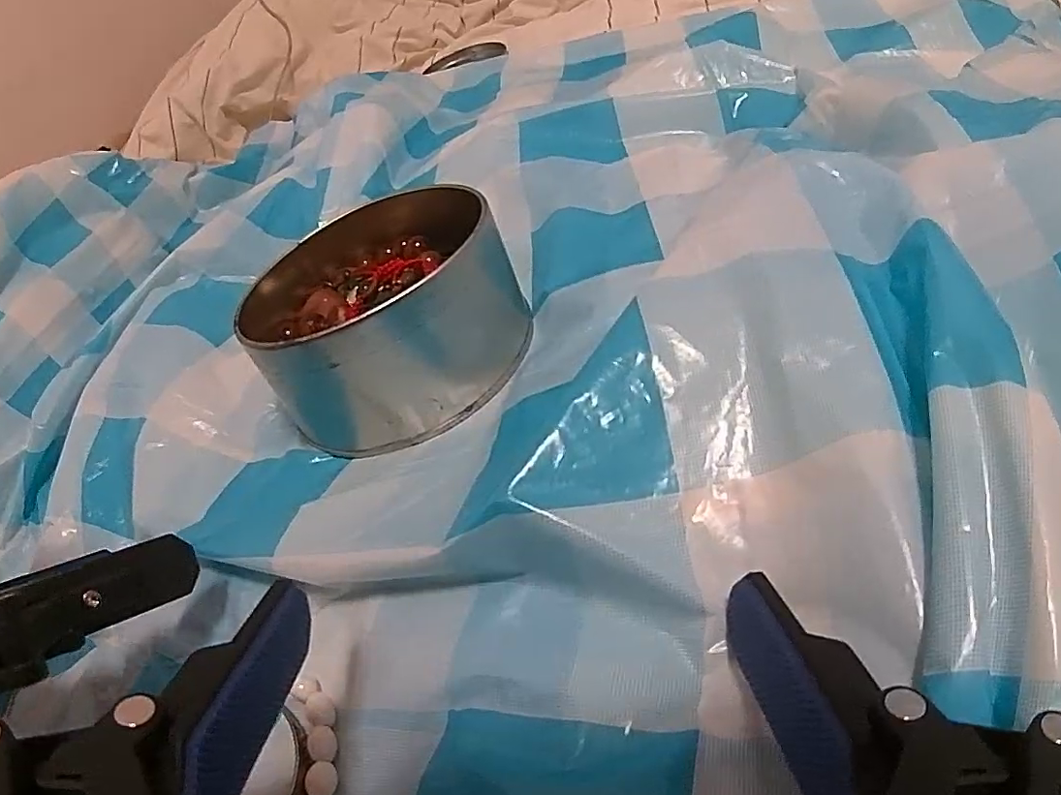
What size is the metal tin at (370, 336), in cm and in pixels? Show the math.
Real span ≈ 8.6 cm
Opposite edges: (276, 395), (506, 252)
Span in pixels = √((506 − 276)² + (395 − 252)²) = 271 px
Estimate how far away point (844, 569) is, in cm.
9.9
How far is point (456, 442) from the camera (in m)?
0.174
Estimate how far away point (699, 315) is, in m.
0.136
